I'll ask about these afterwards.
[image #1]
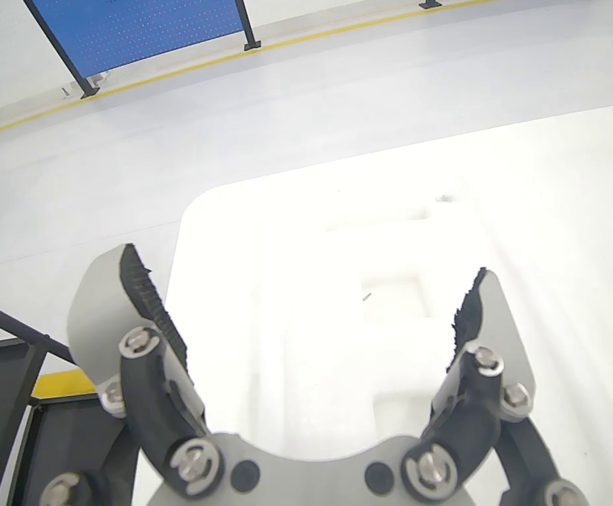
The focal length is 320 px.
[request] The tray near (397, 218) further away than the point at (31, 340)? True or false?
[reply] False
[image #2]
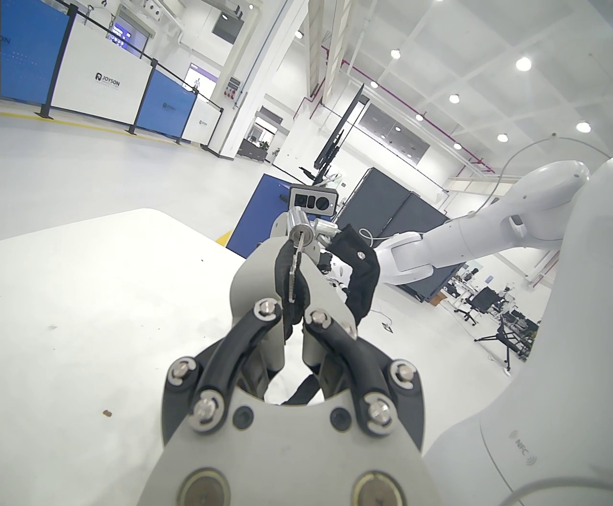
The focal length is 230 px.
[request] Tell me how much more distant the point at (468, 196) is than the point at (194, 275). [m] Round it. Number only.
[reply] 6.3
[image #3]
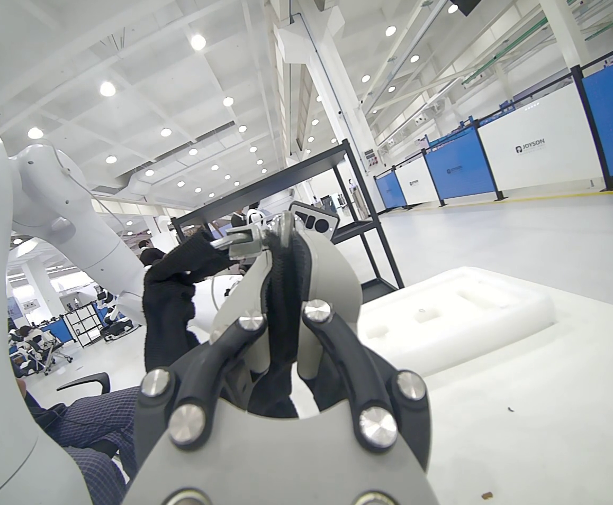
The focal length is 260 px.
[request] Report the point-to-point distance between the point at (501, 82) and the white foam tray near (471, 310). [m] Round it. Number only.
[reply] 7.1
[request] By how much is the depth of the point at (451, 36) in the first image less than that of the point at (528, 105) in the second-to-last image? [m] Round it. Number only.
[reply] 2.4
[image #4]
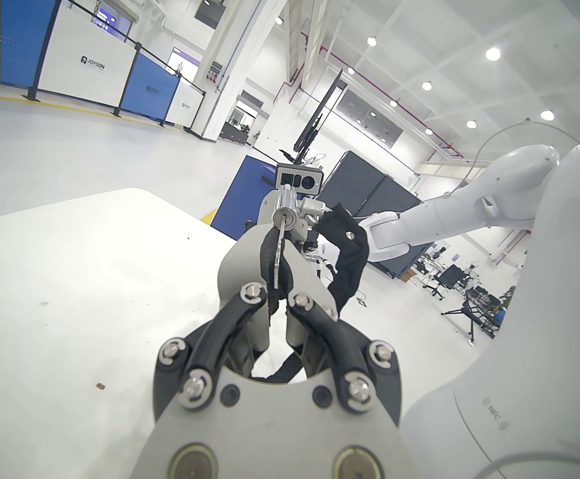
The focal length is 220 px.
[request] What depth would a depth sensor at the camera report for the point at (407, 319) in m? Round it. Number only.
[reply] 3.4
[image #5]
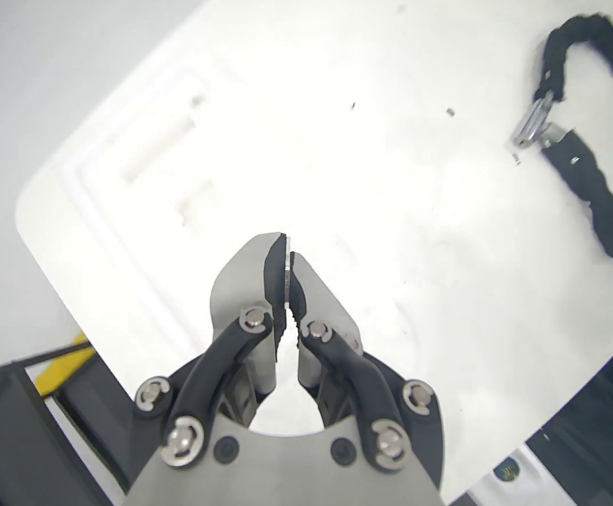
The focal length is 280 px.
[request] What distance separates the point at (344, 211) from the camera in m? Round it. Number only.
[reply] 0.3
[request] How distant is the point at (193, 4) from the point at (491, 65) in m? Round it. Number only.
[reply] 1.2
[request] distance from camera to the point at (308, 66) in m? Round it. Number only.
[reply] 0.3
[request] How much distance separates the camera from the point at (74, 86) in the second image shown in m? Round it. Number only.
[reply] 2.4
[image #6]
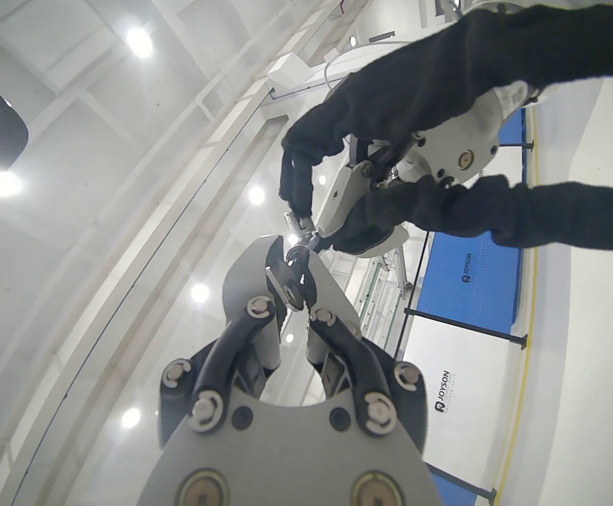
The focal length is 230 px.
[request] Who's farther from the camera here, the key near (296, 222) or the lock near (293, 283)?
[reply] key
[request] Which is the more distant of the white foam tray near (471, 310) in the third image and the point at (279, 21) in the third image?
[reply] point at (279, 21) in the third image
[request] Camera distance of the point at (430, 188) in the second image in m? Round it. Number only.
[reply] 7.2
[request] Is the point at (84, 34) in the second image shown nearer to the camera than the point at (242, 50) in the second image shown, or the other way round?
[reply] point at (84, 34) in the second image shown
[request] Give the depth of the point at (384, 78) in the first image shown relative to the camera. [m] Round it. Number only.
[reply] 1.8
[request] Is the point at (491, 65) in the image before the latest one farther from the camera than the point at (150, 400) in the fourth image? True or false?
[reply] True
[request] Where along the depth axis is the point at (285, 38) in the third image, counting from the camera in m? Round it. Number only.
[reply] 4.7
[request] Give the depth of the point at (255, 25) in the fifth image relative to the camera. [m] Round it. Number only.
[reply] 0.3
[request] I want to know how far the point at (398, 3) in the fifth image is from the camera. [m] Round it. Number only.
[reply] 0.3
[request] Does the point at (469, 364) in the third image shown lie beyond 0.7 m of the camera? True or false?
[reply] False
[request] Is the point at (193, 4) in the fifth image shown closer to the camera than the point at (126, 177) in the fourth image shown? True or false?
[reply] True
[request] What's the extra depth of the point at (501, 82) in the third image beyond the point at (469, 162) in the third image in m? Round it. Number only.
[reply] 1.2
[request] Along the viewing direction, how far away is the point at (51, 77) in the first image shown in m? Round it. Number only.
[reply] 2.5
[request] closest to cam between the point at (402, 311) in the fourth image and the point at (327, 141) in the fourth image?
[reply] point at (402, 311) in the fourth image
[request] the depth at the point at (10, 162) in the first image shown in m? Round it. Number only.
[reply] 2.2
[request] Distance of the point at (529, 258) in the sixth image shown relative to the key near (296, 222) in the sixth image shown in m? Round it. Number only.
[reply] 2.8
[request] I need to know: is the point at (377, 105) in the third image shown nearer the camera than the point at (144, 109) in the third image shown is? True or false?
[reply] False
